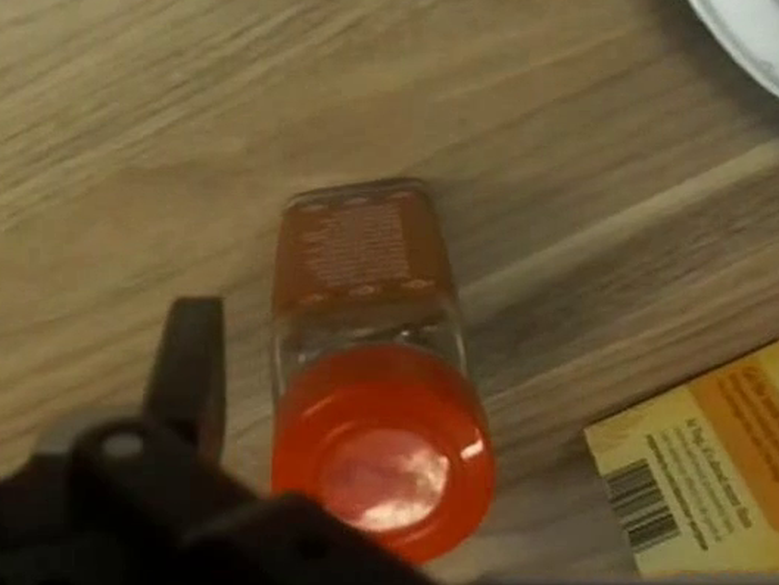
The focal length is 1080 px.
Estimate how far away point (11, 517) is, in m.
0.111
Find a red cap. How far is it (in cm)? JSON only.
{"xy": [383, 444], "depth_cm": 20.3}
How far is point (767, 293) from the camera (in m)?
0.311
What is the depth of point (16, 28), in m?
0.286
